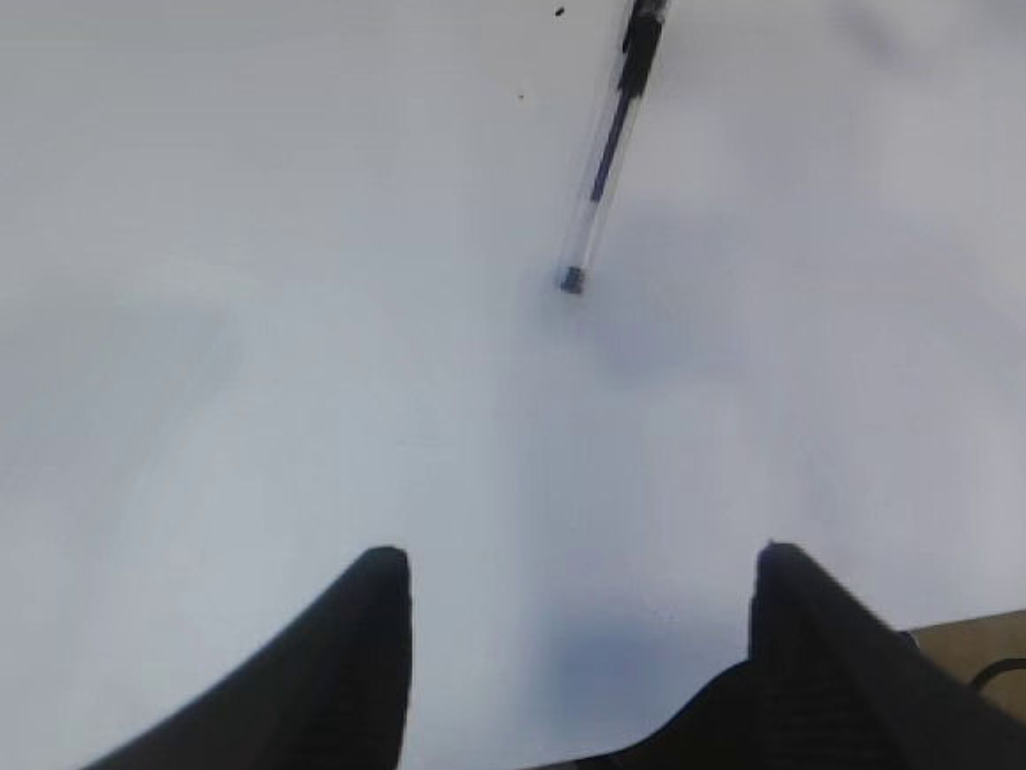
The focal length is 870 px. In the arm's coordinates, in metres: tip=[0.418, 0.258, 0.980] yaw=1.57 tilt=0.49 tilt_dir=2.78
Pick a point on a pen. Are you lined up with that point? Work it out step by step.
Pen: pixel (639, 66)
Going straight down, the gripper lands at: (471, 509)
Gap right in the image: about 0.062 m
Gap up in the image: about 0.172 m
Image right, in the arm's axes = (cos(yaw), sin(yaw)) = (cos(1.57), sin(1.57)) = (0.001, 1.000)
Image up, in the arm's axes = (-sin(yaw), cos(yaw)) = (-1.000, 0.001)
Move = gap right * image right + gap up * image up = 0.062 * (0.001, 1.000) + 0.172 * (-1.000, 0.001) = (-0.172, 0.062) m
Goal = tip + move = (0.418, 0.258) + (-0.172, 0.062) = (0.246, 0.320) m
Distance to move = sqrt((-0.172)^2 + 0.062^2) = 0.183 m
Lined up (within 0.02 m)? 0.183 >= 0.02, so no
